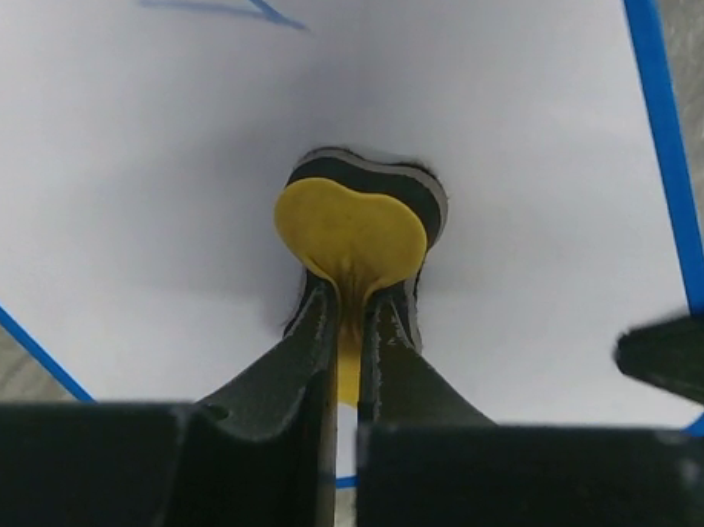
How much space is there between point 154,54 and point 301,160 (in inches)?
1.75

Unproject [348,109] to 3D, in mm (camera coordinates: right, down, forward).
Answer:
(-1, -36, 139)

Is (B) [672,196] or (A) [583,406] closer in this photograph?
(B) [672,196]

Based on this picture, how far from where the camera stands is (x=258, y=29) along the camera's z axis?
0.440ft

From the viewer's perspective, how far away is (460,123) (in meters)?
0.14

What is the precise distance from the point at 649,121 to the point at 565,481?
116mm

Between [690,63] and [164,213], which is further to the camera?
[690,63]

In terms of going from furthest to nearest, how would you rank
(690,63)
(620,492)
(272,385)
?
(690,63), (272,385), (620,492)

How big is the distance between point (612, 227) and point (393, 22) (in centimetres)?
7.3

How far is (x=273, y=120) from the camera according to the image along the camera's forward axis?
0.481ft

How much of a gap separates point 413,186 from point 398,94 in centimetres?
2.2

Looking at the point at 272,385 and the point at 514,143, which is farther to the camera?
the point at 514,143

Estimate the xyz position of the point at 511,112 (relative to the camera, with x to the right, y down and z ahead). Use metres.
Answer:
(0.036, -0.034, 0.132)

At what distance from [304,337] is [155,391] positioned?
125mm

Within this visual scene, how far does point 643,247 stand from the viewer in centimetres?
14.6

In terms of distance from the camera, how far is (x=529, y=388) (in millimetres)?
183

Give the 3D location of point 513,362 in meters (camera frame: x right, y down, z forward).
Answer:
(0.048, 0.029, 0.178)

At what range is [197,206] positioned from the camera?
0.17 metres

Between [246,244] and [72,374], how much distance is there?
0.315ft

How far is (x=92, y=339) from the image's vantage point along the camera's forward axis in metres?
0.20

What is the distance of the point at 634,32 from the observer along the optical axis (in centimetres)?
11.4

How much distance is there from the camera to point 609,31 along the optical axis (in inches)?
4.56

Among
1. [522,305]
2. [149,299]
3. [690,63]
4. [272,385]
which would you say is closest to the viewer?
[272,385]
